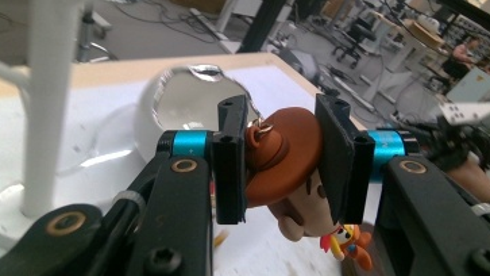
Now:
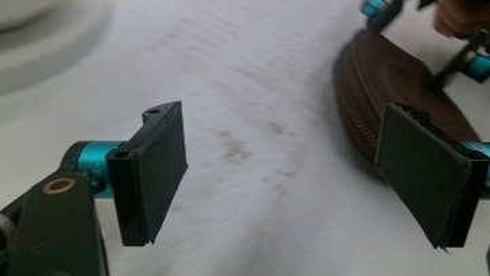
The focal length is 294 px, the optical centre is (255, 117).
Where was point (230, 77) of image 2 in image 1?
hidden
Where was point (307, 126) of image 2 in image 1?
[326, 268]
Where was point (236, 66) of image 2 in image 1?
hidden
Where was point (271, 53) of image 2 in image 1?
hidden
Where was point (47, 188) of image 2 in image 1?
on the gripper
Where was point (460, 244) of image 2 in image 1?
on the gripper
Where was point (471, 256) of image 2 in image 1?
out of view
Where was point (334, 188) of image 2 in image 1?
out of view
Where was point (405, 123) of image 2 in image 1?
on the gripper
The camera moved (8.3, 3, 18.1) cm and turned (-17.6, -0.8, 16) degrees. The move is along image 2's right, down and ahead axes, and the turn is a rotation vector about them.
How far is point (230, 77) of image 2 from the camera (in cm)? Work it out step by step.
Same point in image 1: hidden, so can't triangulate
Estimated depth ≈ 19.3 cm
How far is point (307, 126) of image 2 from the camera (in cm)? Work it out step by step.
Same point in image 1: (326, 268)
Lens distortion: small
Without the rotation = (326, 268) rotated by (17.6, 0.8, -16) degrees = (348, 145)
Shift in x = 348 − 307 = 41 px
Pixels from centre = 348 − 255 = 93 px
Depth = (focal length × move right − pixels from centre × move ahead) / shift = (294 × 8.3 − 93 × 18.1) / 41 = (2440.2 − 1683.3) / 41 = 756.9 / 41 = 18.5 cm
